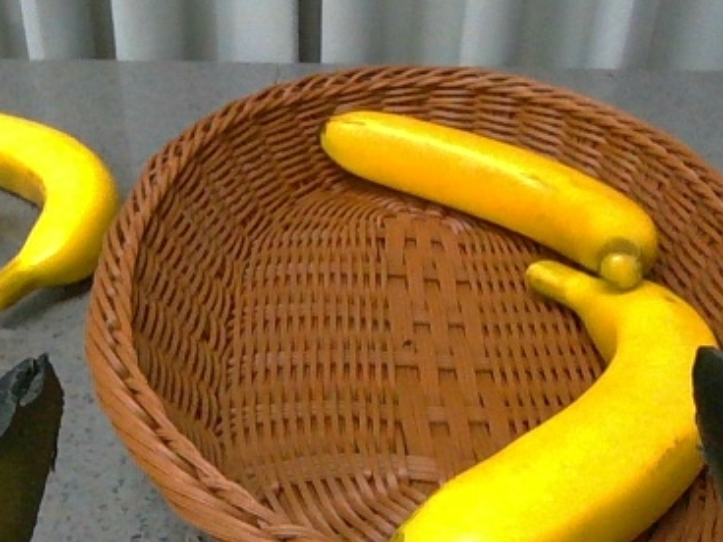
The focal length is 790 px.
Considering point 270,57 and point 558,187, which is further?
point 270,57

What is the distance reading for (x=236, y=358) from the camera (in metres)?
0.317

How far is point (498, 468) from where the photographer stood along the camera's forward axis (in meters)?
0.237

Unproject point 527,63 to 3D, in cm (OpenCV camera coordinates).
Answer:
(14.1, -17.7, 67.0)

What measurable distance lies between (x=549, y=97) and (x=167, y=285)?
0.227 m

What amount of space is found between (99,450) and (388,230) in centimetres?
18.0

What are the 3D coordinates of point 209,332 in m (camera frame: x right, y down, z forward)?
(-0.062, 0.025, 0.320)

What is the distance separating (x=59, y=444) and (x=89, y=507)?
3.3 cm

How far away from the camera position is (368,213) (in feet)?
1.354

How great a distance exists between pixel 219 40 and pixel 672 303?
0.464 meters

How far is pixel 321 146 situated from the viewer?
42.2cm

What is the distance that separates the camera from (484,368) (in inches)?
12.71

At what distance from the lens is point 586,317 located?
0.327m

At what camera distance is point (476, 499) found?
0.226m

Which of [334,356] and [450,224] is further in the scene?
[450,224]

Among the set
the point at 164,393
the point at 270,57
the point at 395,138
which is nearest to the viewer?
the point at 164,393

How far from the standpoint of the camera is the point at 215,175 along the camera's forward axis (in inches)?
14.68

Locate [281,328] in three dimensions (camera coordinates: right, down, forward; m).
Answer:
(-0.034, 0.024, 0.335)

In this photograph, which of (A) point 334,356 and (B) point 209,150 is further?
(B) point 209,150

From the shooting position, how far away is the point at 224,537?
0.189m

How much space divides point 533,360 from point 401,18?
0.403m

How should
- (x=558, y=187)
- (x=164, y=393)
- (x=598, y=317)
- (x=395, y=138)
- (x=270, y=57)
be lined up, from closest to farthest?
(x=164, y=393) → (x=598, y=317) → (x=558, y=187) → (x=395, y=138) → (x=270, y=57)

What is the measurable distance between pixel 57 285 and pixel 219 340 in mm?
94
